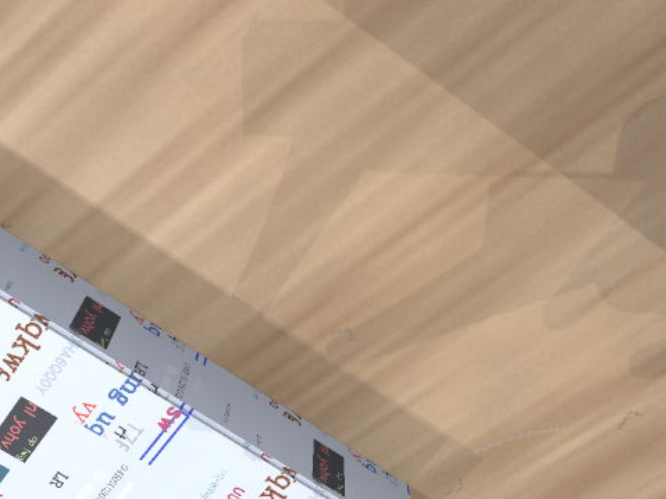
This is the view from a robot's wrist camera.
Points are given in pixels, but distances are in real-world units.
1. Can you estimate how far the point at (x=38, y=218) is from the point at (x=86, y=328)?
Around 25 mm, point to point.
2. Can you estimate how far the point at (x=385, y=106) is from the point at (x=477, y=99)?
Around 17 mm, point to point.
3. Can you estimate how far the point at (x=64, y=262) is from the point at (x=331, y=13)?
Around 72 mm, point to point.
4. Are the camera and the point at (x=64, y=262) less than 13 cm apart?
No
